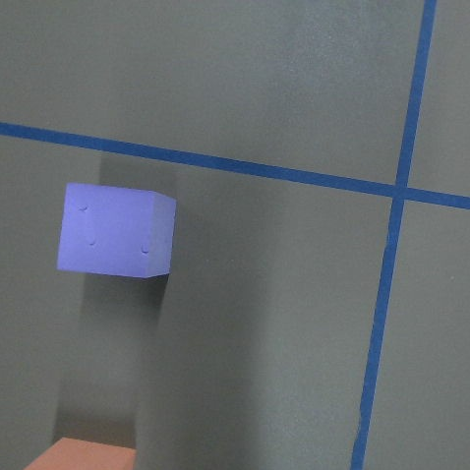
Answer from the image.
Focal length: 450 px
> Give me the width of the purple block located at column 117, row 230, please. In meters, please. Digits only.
0.08
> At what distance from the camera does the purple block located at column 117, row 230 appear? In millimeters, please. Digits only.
310
